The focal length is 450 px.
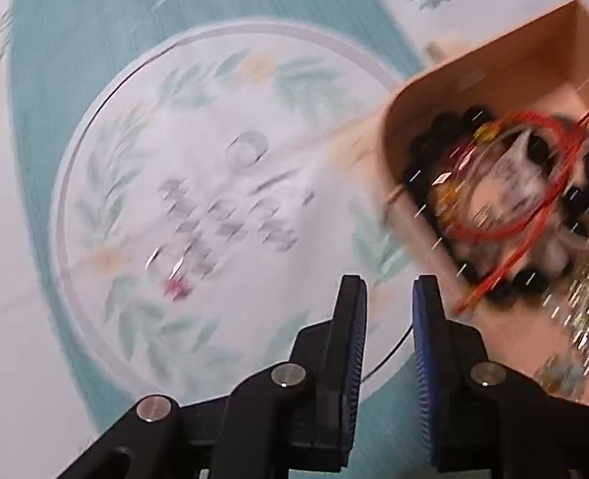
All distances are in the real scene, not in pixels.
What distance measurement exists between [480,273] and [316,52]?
134 millimetres

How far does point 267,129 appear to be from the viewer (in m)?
0.21

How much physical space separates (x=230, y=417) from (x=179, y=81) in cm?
18.8

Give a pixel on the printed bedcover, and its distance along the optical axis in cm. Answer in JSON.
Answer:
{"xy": [150, 17], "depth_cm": 22.6}

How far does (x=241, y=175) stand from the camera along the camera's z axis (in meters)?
0.20

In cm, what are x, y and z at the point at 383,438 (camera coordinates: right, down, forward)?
(3.5, 8.9, 18.1)

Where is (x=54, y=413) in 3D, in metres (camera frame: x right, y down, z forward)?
(-0.129, 0.094, 0.198)

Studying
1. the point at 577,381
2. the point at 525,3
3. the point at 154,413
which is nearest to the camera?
the point at 154,413

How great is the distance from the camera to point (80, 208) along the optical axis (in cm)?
21.2

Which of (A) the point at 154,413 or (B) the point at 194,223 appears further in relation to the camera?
(B) the point at 194,223

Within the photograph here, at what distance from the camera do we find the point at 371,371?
0.610ft

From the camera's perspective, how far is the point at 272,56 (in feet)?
0.70

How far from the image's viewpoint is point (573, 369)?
0.17 metres

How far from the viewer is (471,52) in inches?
6.04

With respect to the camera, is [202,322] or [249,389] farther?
[202,322]

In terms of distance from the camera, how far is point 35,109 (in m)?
0.23

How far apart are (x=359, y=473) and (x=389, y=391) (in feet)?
0.14

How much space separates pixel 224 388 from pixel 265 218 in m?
0.08
